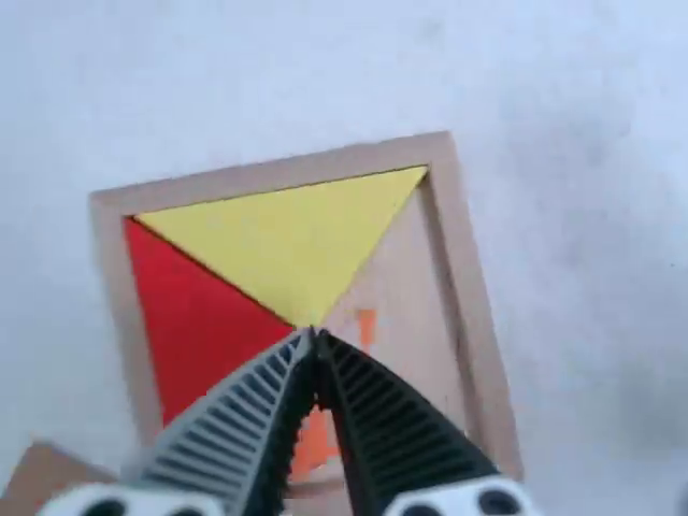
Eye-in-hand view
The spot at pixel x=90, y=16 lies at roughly 17 cm from the camera.
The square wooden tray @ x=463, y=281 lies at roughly 16 cm from the camera.
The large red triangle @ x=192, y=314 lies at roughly 16 cm from the camera.
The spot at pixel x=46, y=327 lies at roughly 16 cm from the camera.
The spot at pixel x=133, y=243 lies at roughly 16 cm from the camera.
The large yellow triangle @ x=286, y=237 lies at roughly 16 cm from the camera.
